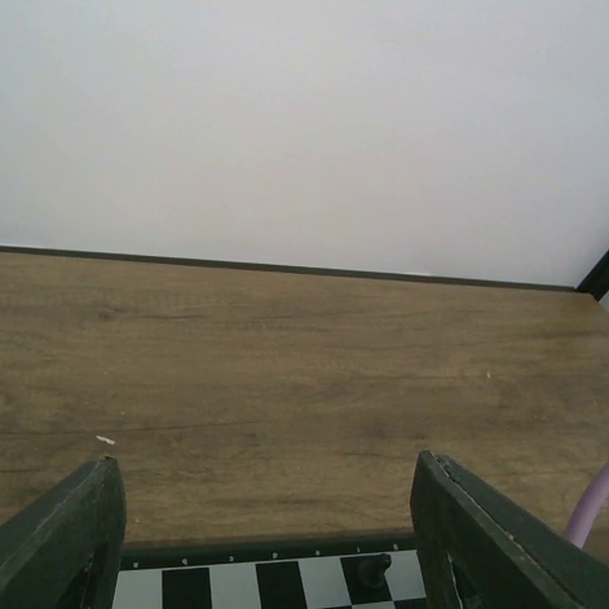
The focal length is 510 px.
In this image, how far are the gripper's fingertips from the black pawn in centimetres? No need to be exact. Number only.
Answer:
31
